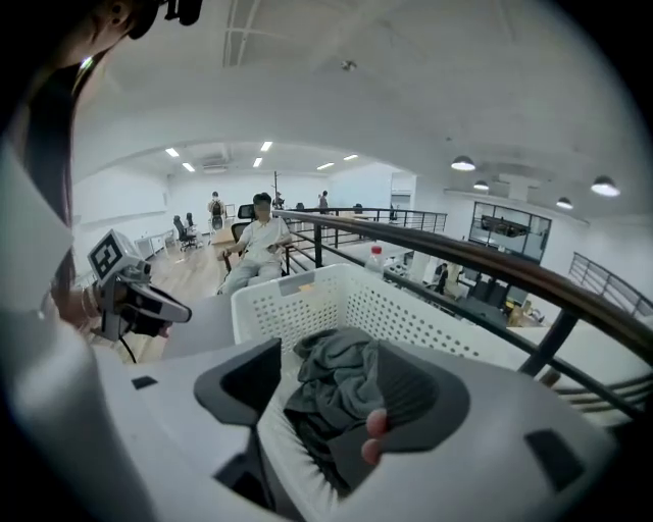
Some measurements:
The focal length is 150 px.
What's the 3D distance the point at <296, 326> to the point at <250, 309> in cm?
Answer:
11.3 cm
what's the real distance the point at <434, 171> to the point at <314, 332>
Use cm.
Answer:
563.1 cm
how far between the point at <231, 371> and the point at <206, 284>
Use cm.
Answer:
293.2 cm
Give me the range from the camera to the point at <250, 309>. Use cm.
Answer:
26.4 cm
